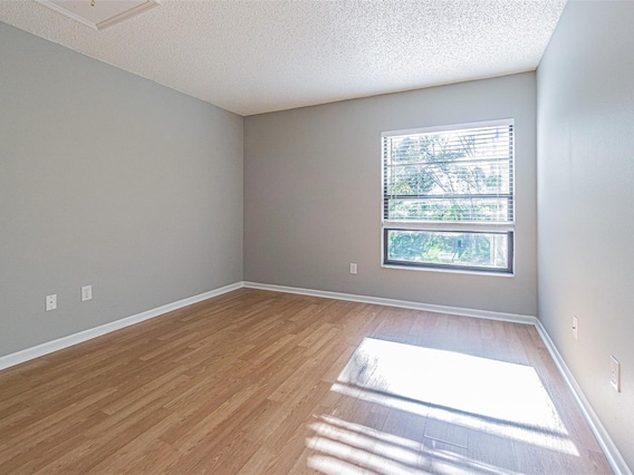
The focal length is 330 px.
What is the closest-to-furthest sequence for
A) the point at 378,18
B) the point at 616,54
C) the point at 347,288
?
1. the point at 616,54
2. the point at 378,18
3. the point at 347,288

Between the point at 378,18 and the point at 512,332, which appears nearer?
the point at 378,18

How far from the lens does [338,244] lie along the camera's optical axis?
4271 millimetres

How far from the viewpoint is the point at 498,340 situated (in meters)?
2.88

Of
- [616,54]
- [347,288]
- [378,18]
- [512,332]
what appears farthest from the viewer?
[347,288]

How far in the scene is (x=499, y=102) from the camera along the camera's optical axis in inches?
133

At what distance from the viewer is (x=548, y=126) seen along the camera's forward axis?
106 inches

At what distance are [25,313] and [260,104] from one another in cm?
328

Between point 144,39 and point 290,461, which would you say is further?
point 144,39

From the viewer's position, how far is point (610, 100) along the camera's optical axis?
1.50m

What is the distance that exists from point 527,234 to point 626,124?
2198 millimetres

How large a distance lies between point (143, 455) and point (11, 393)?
4.14ft

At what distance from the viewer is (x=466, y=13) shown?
233 centimetres

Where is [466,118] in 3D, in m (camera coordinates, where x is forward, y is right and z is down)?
(3.50, 1.59, -1.27)

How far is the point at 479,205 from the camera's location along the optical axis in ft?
11.6

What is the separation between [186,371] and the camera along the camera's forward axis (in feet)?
7.74

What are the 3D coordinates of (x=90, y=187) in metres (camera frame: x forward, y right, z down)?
(3.00, -2.04, -0.45)

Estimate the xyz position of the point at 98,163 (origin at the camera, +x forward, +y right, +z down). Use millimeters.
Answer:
(3054, -2006, -683)

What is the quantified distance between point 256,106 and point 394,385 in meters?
3.77

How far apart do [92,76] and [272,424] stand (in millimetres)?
3268

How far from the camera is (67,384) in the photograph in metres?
2.20

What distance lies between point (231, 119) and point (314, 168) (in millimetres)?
1406

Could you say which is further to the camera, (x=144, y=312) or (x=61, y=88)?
(x=144, y=312)
